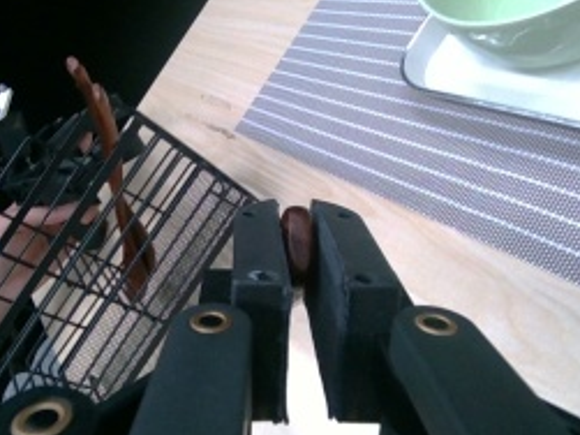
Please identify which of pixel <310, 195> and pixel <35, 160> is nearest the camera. pixel <310, 195>
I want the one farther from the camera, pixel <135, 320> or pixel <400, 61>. pixel <135, 320>
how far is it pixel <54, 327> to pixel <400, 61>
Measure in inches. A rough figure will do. 16 in
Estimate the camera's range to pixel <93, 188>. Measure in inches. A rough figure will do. 11 in
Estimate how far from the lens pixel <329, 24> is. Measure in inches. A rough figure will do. 17 in
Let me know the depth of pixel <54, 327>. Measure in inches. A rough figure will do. 19 in
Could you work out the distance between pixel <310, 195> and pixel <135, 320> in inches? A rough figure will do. 7 in
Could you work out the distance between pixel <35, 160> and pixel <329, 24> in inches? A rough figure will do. 11 in
